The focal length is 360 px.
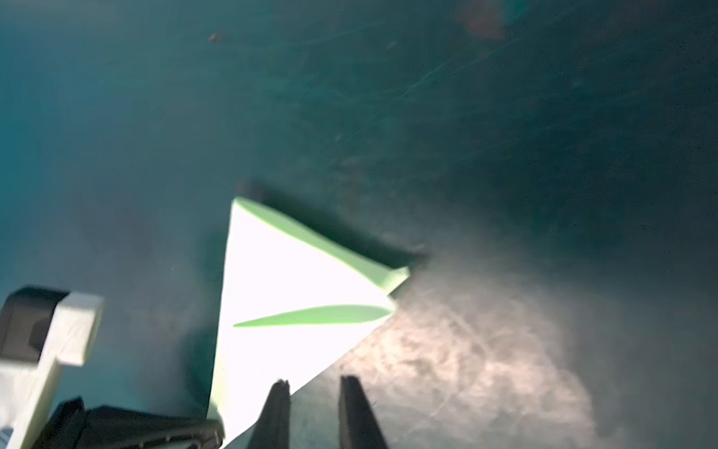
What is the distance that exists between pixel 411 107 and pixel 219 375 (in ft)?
0.622

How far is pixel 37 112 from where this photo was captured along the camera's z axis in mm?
282

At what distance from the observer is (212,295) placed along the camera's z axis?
21.3 centimetres

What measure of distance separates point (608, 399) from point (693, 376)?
0.074 ft

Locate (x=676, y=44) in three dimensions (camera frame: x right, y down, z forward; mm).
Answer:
(84, -46, 107)

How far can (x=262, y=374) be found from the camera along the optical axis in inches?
7.98

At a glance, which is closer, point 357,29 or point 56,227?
point 357,29

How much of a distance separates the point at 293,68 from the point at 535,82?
96mm

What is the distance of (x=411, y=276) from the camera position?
0.153 metres

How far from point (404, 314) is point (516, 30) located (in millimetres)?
106

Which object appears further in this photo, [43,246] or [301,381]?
[43,246]

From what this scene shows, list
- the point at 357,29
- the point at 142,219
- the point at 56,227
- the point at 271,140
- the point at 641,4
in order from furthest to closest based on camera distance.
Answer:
1. the point at 56,227
2. the point at 142,219
3. the point at 271,140
4. the point at 357,29
5. the point at 641,4

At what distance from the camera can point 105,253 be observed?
0.266 metres

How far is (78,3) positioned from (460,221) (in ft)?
0.974

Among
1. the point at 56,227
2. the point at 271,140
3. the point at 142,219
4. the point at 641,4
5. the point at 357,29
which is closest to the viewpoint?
the point at 641,4

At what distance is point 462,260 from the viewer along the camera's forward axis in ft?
0.470

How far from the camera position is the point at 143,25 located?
0.197 meters

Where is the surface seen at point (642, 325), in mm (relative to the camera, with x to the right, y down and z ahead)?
(84, 28, 125)

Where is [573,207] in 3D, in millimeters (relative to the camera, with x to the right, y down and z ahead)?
(67, -6, 125)

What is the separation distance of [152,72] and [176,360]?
0.186m

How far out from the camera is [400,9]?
0.134 metres

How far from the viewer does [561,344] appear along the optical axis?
135mm
